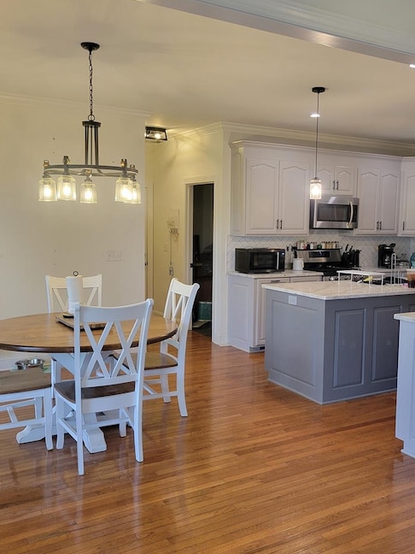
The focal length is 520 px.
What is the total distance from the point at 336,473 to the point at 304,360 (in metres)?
1.46

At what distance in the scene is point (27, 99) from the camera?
512cm

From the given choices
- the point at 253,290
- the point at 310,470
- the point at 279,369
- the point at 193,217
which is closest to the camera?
the point at 310,470

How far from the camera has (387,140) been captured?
7.33 meters

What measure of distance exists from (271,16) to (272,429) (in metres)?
2.81

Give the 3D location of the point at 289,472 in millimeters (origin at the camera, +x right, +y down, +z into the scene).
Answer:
(497, 1187, 3125)

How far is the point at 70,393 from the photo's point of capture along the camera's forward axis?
3258 millimetres

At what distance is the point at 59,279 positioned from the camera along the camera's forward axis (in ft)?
15.0

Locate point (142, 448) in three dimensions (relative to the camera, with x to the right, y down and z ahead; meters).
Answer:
(-0.42, 1.10, 3.33)

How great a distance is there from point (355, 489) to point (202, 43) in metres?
2.96

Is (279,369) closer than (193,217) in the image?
Yes

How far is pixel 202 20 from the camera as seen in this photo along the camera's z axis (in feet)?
10.1

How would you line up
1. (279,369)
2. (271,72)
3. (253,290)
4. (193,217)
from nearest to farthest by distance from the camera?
(271,72), (279,369), (253,290), (193,217)

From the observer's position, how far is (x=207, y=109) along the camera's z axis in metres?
5.54

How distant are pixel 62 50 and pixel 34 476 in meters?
2.84

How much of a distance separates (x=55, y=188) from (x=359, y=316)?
2635 millimetres

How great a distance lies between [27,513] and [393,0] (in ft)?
9.97

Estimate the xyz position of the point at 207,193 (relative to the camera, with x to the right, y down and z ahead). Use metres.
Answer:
(0.01, -1.23, 7.64)

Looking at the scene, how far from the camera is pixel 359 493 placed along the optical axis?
9.38 ft

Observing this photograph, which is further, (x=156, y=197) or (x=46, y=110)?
(x=156, y=197)

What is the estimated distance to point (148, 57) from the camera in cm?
383

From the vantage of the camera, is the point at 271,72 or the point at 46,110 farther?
the point at 46,110

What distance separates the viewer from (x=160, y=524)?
2586 millimetres
